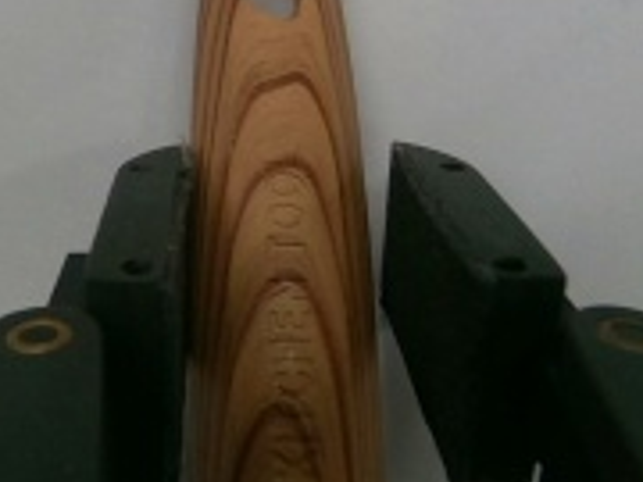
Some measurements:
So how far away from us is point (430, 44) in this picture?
Approximately 4.6 inches

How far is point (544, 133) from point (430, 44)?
Approximately 0.8 inches

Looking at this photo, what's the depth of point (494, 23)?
Approximately 4.6 inches

